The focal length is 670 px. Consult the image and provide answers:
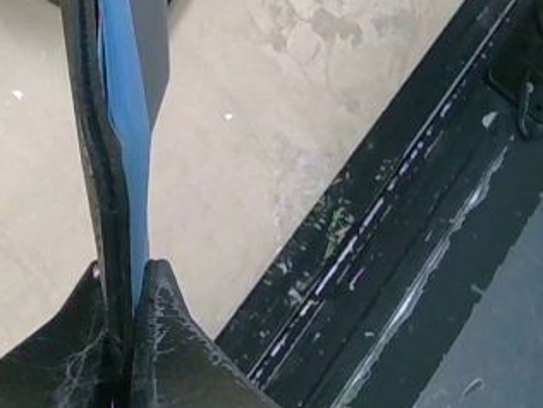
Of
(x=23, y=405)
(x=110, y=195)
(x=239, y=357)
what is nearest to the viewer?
(x=23, y=405)

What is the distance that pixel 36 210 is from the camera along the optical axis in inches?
18.47

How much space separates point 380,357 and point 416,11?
0.986ft

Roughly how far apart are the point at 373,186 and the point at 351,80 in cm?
9.2

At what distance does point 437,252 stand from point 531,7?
25.4cm

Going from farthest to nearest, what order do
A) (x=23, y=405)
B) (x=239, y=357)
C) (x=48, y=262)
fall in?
1. (x=239, y=357)
2. (x=48, y=262)
3. (x=23, y=405)

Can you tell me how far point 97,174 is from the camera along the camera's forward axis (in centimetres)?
9.0

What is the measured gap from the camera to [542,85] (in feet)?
2.033

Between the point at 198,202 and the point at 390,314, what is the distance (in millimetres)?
173

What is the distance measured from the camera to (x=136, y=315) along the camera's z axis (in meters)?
0.110

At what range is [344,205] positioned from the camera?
1.820 feet

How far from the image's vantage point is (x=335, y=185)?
55.5 centimetres

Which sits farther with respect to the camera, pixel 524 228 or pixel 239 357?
pixel 524 228

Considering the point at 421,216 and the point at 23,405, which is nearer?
the point at 23,405

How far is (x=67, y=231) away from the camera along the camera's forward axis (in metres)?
0.474

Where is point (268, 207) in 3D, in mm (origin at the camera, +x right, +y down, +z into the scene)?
(-3, 2, 529)

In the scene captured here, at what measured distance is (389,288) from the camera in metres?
0.546

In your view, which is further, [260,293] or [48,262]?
[260,293]

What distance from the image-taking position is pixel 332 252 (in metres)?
0.543

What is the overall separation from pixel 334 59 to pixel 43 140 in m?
0.251

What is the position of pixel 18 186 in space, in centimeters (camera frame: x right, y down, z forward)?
(-18.4, -1.2, 46.7)

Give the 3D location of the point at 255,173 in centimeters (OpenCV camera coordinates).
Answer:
(-1.4, -2.5, 53.1)

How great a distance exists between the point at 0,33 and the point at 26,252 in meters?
0.169
